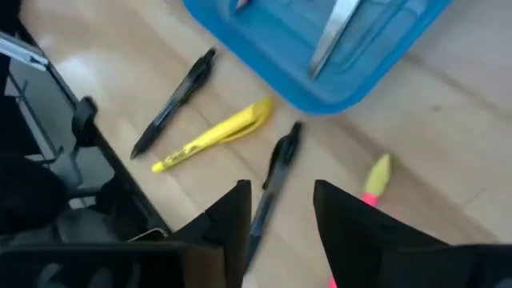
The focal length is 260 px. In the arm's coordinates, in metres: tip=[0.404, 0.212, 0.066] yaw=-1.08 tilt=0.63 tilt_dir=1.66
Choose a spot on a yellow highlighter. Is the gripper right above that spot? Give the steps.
Yellow highlighter: pixel (242, 123)
Where the gripper would land: (335, 161)
Offset right in the picture ~ -0.068 m
Offset up in the picture ~ 0.024 m
Picture right, in the arm's axes = (cos(yaw), sin(yaw)) = (cos(-1.08), sin(-1.08)) = (0.471, -0.882)
Picture up, in the arm's axes = (-sin(yaw), cos(yaw)) = (0.882, 0.471)
Move = offset right * picture right + offset up * picture up = -0.068 * (0.471, -0.882) + 0.024 * (0.882, 0.471) = (-0.011, 0.071) m
New position = tip + move = (0.404, 0.212) + (-0.011, 0.071) = (0.393, 0.283) m
Distance to move = sqrt((-0.011)**2 + 0.071**2) = 0.072 m
Lined up (within 0.02 m)? 0.072 >= 0.02, so no
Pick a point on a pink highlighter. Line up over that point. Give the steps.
Pink highlighter: pixel (379, 175)
Where the gripper would land: (335, 161)
Offset right in the picture ~ 0.027 m
Offset up in the picture ~ -0.004 m
Picture right, in the arm's axes = (cos(yaw), sin(yaw)) = (cos(-1.08), sin(-1.08)) = (0.471, -0.882)
Picture up, in the arm's axes = (-sin(yaw), cos(yaw)) = (0.882, 0.471)
Move = offset right * picture right + offset up * picture up = 0.027 * (0.471, -0.882) + (-0.004) * (0.882, 0.471) = (0.009, -0.026) m
New position = tip + move = (0.404, 0.212) + (0.009, -0.026) = (0.413, 0.186) m
Distance to move = sqrt(0.009**2 + (-0.026)**2) = 0.028 m
Lined up before the move (within 0.02 m)? 0.028 >= 0.02, so no
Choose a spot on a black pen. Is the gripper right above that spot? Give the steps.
Black pen: pixel (196, 78)
Where the gripper would land: (335, 161)
Offset right in the picture ~ -0.119 m
Offset up in the picture ~ 0.060 m
Picture right, in the arm's axes = (cos(yaw), sin(yaw)) = (cos(-1.08), sin(-1.08)) = (0.471, -0.882)
Picture up, in the arm's axes = (-sin(yaw), cos(yaw)) = (0.882, 0.471)
Move = offset right * picture right + offset up * picture up = -0.119 * (0.471, -0.882) + 0.060 * (0.882, 0.471) = (-0.003, 0.133) m
New position = tip + move = (0.404, 0.212) + (-0.003, 0.133) = (0.401, 0.345) m
Distance to move = sqrt((-0.003)**2 + 0.133**2) = 0.133 m
Lined up (within 0.02 m)? 0.133 >= 0.02, so no
